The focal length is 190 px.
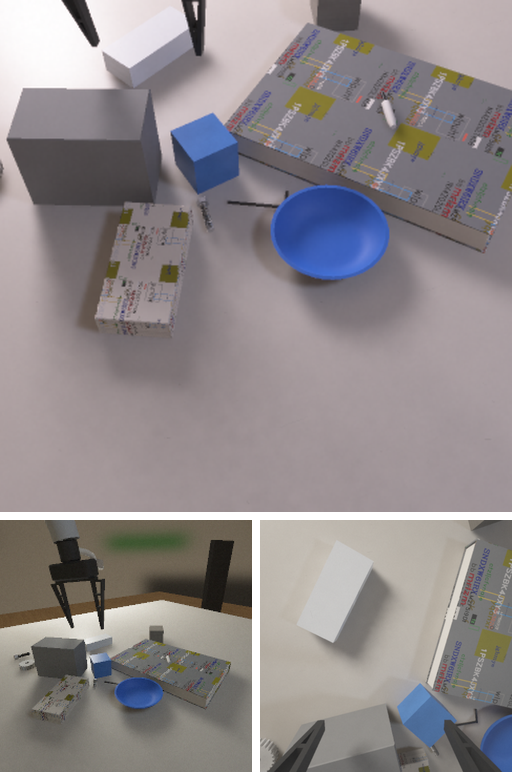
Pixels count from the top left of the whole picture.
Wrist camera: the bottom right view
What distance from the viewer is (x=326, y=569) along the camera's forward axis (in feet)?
0.637

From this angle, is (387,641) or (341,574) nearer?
(341,574)

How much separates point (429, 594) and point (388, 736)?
0.162 m

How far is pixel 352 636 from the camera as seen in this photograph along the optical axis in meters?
0.231

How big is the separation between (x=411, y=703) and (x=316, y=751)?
10.8 centimetres

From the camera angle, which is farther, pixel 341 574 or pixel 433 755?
pixel 433 755

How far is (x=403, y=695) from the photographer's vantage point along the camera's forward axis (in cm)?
24.8

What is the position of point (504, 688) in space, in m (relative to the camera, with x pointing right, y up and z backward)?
(0.142, -0.050, -0.232)

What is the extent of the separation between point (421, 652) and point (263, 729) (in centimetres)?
21.5

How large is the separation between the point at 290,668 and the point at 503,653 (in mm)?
250

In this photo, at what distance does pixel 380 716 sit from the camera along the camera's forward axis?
21.6 cm

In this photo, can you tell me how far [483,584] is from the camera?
211mm

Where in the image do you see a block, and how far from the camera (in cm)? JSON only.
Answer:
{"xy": [336, 592], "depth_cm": 19.8}

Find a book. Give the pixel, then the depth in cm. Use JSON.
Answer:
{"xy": [498, 631], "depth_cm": 22.1}

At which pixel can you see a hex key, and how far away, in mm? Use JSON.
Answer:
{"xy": [470, 722], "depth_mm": 260}

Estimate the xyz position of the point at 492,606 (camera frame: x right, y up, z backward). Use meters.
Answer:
(0.118, 0.044, -0.216)

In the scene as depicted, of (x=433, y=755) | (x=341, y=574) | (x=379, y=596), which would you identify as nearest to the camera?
(x=341, y=574)

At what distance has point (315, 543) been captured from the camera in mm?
213

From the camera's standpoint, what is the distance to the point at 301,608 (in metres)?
0.221

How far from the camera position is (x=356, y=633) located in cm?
23.1
